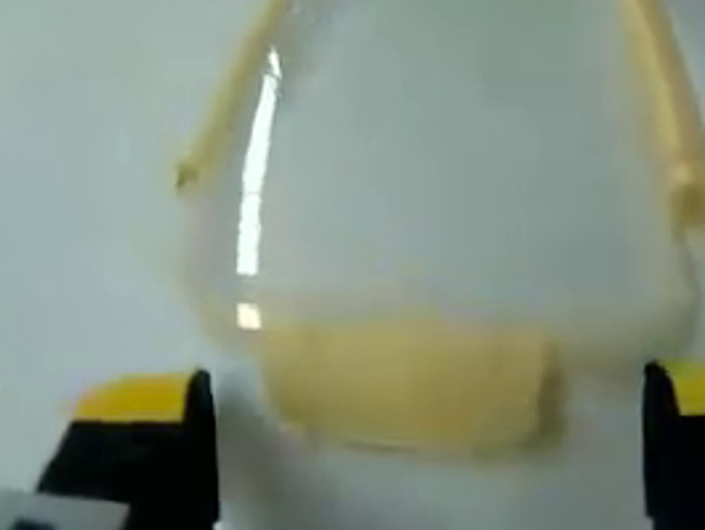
1. Which has the larger distance to the camera, the point at <270, 360> or the point at <469, 83>? Reply in plain English.
In this photo, of the point at <270, 360> and the point at <469, 83>, the more distant one is the point at <469, 83>.
2. Can you tell how far the point at <512, 352> is from the camera? Reply in plain English.
The scene depth at the point at <512, 352> is 12.8 centimeters.
3. Depth estimate for the point at <134, 286>, please. Reply in plain English.
Looking through the camera, the point at <134, 286> is about 16.1 centimeters away.
4. Depth to the point at <384, 230>, please. Reply in plain English.
Seen from the camera, the point at <384, 230> lies at a depth of 15.7 centimeters.
5. Figure out whether the point at <453, 526> or the point at <621, 11> is nearer the camera. Reply in plain English.
Comparing the point at <621, 11> with the point at <453, 526>, the nearer to the camera is the point at <453, 526>.
6. Length of the straight line joining the point at <453, 526> and the point at <469, 83>? Reply in plain English.
Going straight from the point at <453, 526> to the point at <469, 83> covers 13.8 centimeters.
